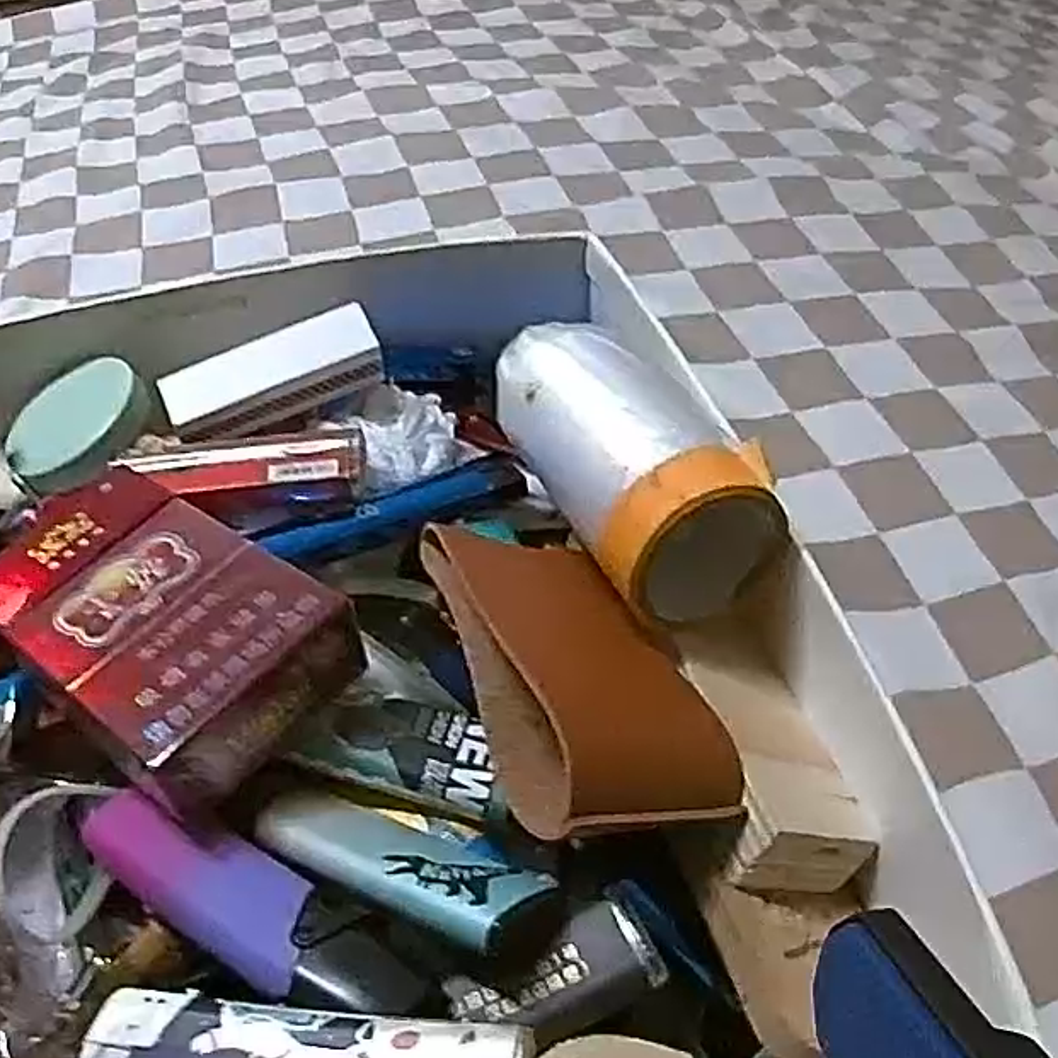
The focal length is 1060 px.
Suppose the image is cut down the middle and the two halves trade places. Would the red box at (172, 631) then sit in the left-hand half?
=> No.
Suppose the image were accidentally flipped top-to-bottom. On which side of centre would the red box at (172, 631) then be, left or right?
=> Left.
